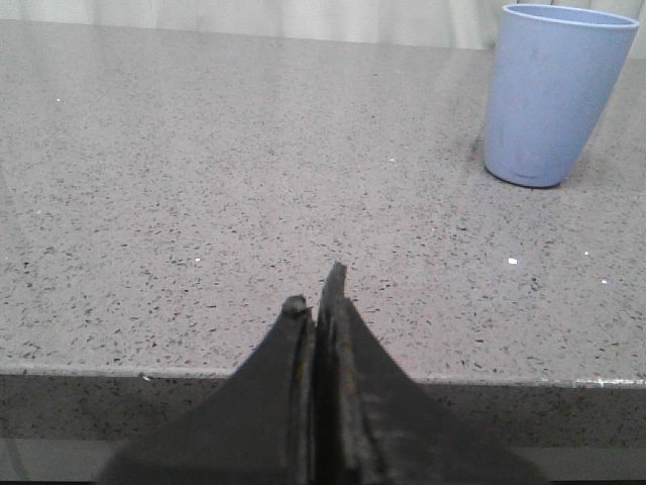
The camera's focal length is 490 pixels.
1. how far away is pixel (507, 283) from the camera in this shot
241 millimeters
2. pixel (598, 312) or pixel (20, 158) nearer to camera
Pixel (598, 312)
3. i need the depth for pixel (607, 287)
243 millimeters
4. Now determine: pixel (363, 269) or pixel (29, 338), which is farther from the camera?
Pixel (363, 269)
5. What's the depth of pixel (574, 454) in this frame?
209 millimeters
